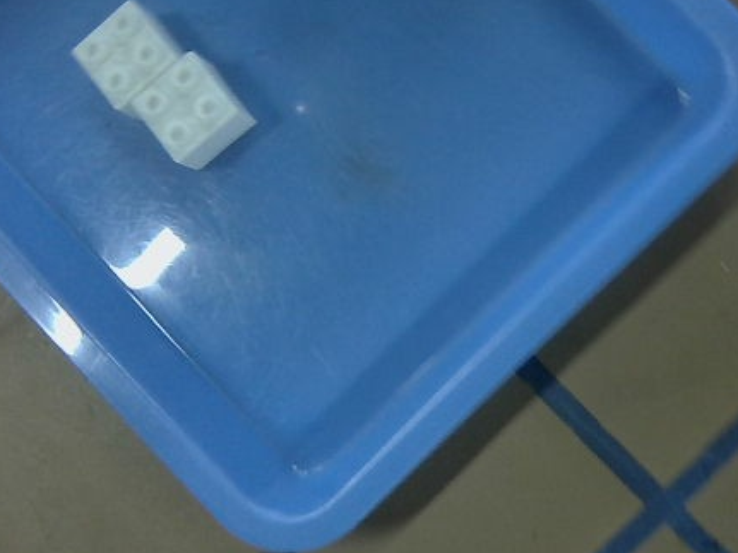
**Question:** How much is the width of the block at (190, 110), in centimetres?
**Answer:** 3.4 centimetres

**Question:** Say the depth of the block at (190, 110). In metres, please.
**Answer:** 0.313 metres

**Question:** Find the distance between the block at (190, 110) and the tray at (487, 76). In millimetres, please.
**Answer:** 118 millimetres

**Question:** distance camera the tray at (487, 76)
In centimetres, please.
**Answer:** 31.9 centimetres

